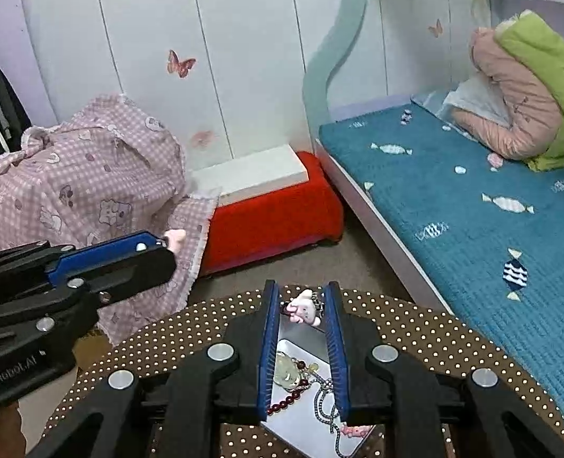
- What's the camera depth reading for the point at (392, 447)? Report lengths in m. Return JSON.
- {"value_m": 0.05}
- Which is more close to camera, the point at (176, 340) or the point at (215, 275)? Return JSON.
- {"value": "point at (176, 340)"}
- Give me the range from the camera to the point at (338, 256). Report lengths in m. Return JSON.
- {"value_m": 1.40}
- Please give distance of the point at (467, 82) from the point at (338, 256). Report lengths in m. Return JSON.
- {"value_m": 0.94}
- Estimate how far from the lens the point at (460, 35) is. Report lengths in m. Return JSON.
- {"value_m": 1.29}
